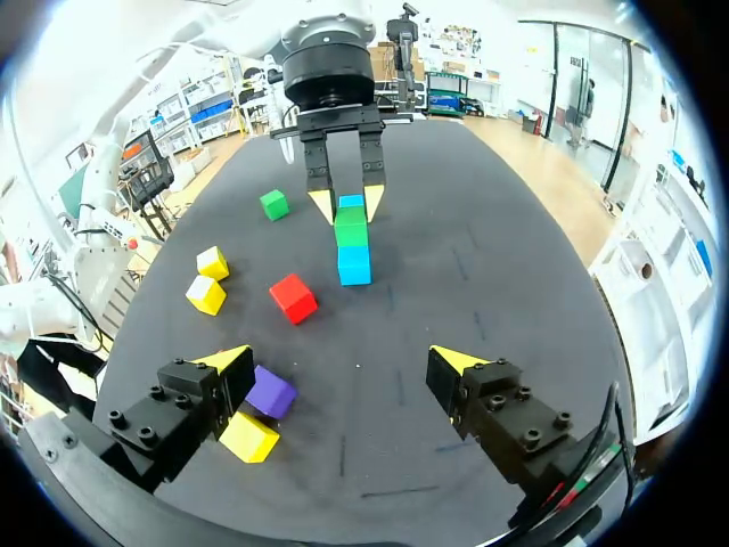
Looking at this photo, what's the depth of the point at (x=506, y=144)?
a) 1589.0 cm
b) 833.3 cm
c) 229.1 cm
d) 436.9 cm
c
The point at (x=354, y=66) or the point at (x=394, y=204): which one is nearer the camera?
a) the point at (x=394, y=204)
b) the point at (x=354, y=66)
b
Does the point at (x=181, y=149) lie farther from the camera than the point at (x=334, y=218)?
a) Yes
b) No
a
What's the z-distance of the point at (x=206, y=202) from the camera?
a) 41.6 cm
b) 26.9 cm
a
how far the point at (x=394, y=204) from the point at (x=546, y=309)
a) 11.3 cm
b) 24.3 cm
b
